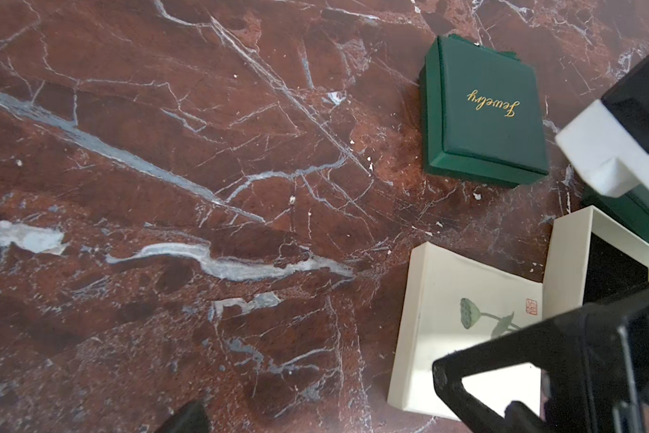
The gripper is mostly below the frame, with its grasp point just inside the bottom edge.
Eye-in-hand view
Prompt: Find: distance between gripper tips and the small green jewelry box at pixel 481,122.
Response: 7.4 inches

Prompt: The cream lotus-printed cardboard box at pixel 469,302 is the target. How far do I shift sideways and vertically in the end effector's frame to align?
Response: Right: 2.6 inches, down: 1.2 inches

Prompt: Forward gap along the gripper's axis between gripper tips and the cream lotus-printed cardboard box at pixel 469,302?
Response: 3.6 inches

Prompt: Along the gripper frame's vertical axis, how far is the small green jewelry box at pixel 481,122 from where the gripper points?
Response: Up: 2.2 inches

